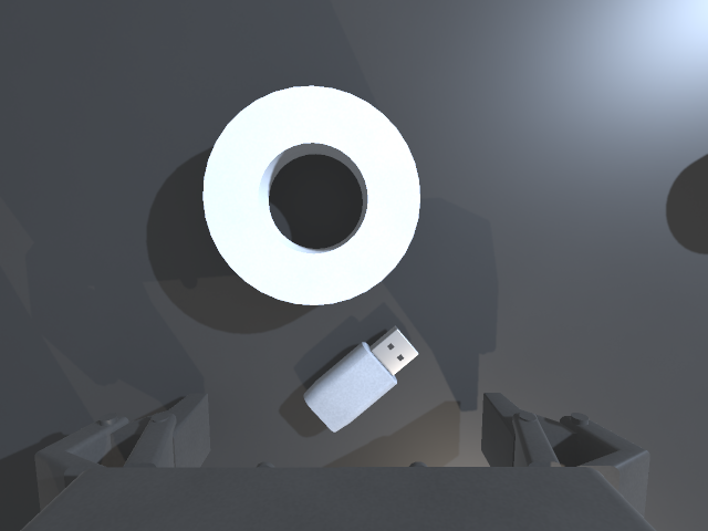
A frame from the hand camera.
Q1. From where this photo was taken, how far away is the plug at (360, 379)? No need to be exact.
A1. About 13 cm

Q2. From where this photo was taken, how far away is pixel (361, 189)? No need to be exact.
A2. About 13 cm

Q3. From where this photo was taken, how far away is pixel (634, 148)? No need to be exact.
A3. About 14 cm

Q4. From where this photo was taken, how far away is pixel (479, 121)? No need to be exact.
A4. About 13 cm

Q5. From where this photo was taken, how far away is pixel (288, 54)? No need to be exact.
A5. About 13 cm

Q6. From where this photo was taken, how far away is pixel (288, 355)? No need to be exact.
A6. About 14 cm

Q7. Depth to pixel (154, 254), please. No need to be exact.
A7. About 13 cm

